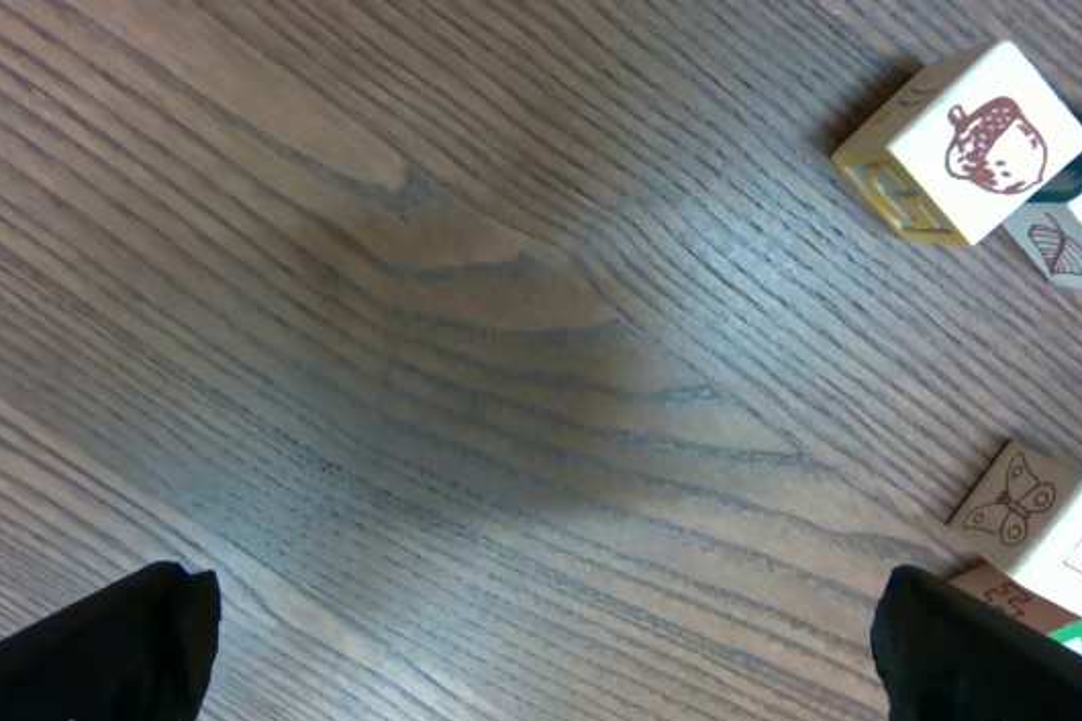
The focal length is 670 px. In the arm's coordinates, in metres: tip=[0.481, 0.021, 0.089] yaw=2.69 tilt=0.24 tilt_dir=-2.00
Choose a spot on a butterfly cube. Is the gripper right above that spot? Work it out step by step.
Butterfly cube: pixel (1070, 538)
Spot straight below the gripper: (522, 419)
Error right in the picture ≈ 0.133 m
Error up in the picture ≈ -0.019 m
Picture right, in the arm's axes = (cos(yaw), sin(yaw)) = (cos(2.69), sin(2.69)) = (-0.900, 0.436)
Picture up, in the arm's axes = (-sin(yaw), cos(yaw)) = (-0.436, -0.900)
Move = error right * picture right + error up * picture up = 0.133 * (-0.900, 0.436) + (-0.019) * (-0.436, -0.900) = (-0.111, 0.075) m
Target = tip + move = (0.481, 0.021) + (-0.111, 0.075) = (0.370, 0.096) m
Distance to move = sqrt((-0.111)^2 + 0.075^2) = 0.134 m
Lined up (within 0.02 m)? 0.134 >= 0.02, so no
